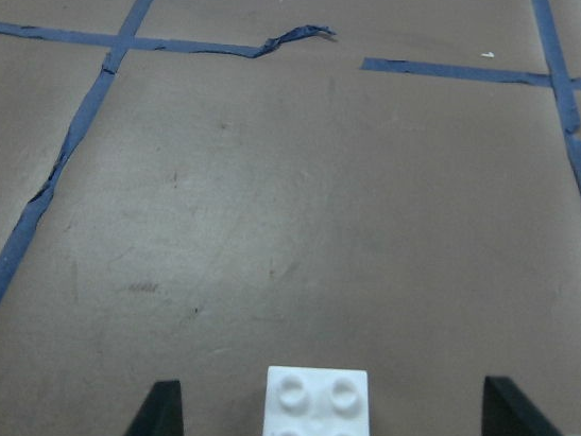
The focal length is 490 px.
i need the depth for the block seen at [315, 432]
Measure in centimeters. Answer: 14.4 cm
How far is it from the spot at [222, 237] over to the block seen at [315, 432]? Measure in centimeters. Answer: 9.1 cm
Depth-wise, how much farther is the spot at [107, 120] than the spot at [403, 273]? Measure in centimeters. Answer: 4.6 cm
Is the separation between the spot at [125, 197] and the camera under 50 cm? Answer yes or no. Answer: Yes
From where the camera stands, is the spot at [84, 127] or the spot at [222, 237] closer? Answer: The spot at [222, 237]
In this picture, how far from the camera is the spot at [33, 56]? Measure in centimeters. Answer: 27.1 cm
